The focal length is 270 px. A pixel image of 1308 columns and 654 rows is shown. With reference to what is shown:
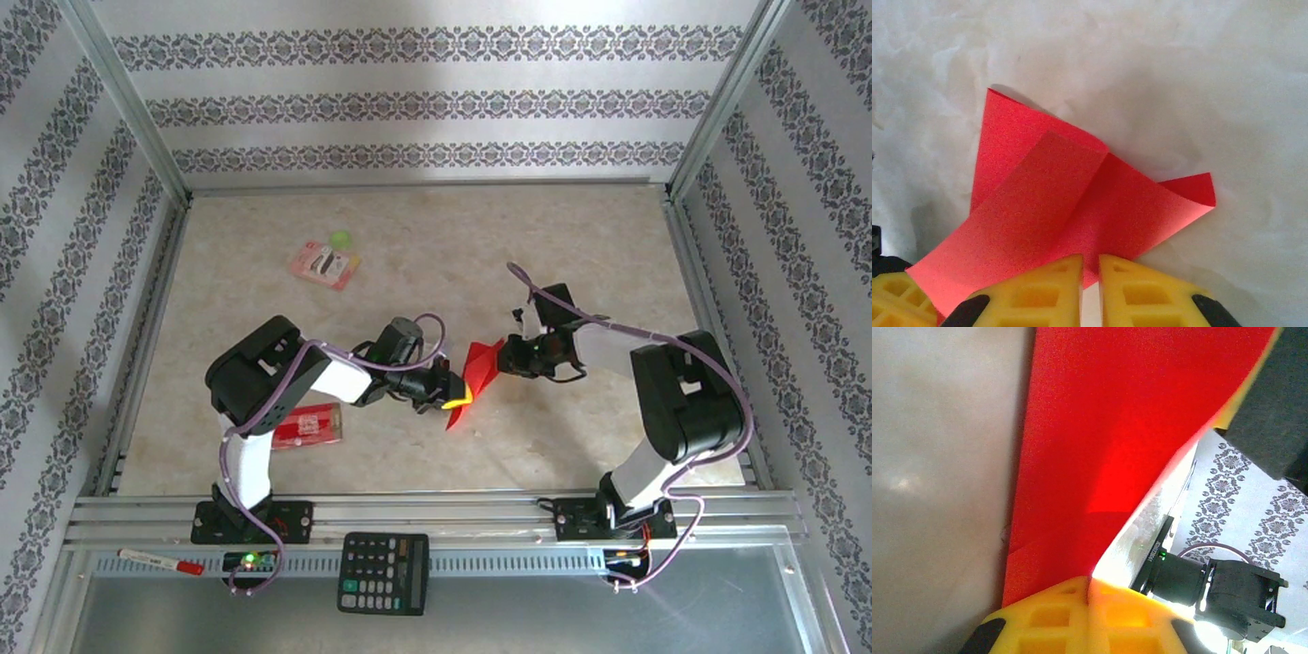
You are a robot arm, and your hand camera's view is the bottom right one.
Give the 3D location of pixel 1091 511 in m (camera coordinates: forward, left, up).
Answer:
(0.076, -0.002, -0.005)

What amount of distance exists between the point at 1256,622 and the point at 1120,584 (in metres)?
0.17

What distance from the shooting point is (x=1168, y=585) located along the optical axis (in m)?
0.35

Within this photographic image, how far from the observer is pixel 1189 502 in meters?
0.65

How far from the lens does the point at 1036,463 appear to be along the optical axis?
0.209 ft

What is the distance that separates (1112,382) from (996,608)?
6.7cm

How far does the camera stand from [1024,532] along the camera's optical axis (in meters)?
0.07

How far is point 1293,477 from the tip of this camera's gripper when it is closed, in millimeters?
95

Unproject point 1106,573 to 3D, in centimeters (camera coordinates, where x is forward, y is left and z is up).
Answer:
(17.5, -1.3, -5.3)

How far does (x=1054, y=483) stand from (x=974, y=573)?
2.8 centimetres

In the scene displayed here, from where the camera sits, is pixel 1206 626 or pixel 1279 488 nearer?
pixel 1206 626

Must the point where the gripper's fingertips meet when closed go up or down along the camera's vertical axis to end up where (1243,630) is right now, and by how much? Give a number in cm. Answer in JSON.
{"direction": "down", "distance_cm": 11.9}

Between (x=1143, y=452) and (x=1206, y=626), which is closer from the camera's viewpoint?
(x=1143, y=452)

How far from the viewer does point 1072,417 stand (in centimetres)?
6.4

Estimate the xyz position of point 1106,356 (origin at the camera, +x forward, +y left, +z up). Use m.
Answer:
(0.061, -0.005, 0.031)

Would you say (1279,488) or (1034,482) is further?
(1279,488)

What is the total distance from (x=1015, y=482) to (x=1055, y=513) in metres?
0.01

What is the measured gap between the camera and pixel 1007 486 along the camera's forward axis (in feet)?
0.20

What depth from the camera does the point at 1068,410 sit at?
0.206ft

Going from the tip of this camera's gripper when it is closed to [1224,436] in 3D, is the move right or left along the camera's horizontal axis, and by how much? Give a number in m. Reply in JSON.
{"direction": "right", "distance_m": 0.049}

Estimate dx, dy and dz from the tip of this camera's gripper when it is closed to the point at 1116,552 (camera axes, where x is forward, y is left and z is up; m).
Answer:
(0.090, -0.021, -0.006)

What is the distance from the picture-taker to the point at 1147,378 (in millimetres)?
66

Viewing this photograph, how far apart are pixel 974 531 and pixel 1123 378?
4.9 centimetres

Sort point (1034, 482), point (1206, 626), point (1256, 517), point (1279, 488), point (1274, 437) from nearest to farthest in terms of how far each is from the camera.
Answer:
point (1034, 482)
point (1274, 437)
point (1206, 626)
point (1279, 488)
point (1256, 517)

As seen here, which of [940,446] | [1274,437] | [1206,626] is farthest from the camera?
[1206,626]

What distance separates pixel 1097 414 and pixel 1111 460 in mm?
13

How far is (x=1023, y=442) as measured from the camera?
0.198ft
